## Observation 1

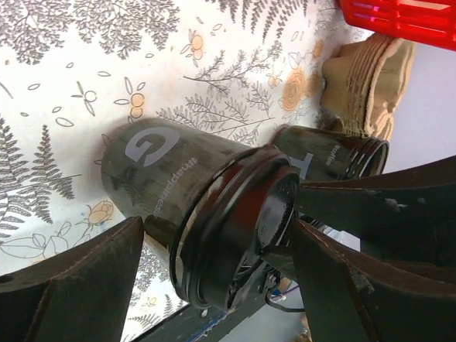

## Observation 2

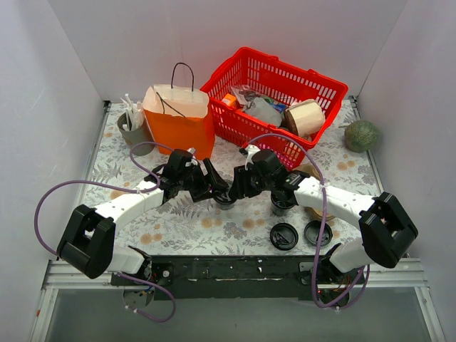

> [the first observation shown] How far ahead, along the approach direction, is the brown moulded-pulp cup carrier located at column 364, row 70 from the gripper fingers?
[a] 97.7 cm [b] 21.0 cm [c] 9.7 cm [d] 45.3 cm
b
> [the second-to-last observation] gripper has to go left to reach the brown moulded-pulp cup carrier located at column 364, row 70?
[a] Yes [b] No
b
